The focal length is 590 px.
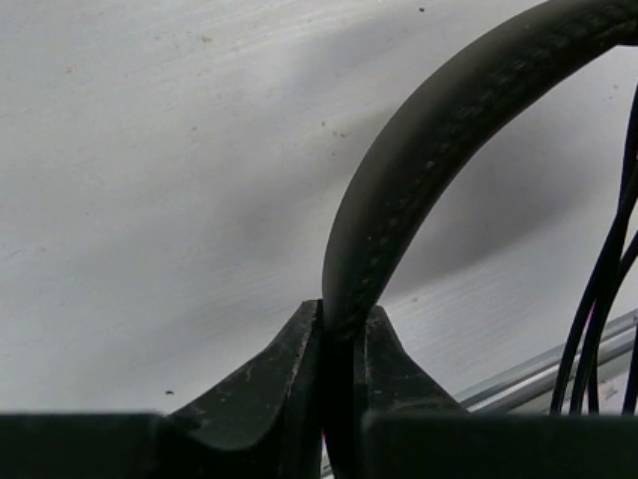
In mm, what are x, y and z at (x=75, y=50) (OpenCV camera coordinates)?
(-71, -55, 179)

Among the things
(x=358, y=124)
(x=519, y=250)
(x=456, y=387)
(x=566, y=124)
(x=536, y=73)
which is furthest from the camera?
(x=456, y=387)

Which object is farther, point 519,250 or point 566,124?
point 519,250

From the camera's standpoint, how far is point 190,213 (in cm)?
21.2

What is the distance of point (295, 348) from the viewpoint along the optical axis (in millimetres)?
110

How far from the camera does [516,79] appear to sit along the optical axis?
0.102m

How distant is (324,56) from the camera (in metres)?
0.201

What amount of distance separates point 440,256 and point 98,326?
5.48 inches

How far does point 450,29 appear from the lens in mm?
209

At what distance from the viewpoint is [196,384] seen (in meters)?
0.247

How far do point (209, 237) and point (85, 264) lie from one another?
1.69 inches

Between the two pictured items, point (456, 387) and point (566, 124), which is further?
point (456, 387)

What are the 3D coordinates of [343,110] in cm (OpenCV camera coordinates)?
(0.9, -4.6, 21.2)

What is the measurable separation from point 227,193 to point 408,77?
0.253 ft

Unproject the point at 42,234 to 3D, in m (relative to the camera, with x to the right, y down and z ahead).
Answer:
(-0.090, -0.002, 0.201)

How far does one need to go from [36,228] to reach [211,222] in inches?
2.20

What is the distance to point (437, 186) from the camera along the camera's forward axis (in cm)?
10.5

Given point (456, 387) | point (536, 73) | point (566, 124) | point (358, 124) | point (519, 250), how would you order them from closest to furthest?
point (536, 73), point (358, 124), point (566, 124), point (519, 250), point (456, 387)

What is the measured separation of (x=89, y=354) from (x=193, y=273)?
0.050m

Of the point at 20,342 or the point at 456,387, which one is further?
the point at 456,387

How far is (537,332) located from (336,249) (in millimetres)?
216

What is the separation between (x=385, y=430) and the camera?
0.109ft

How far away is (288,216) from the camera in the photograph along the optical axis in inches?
8.83
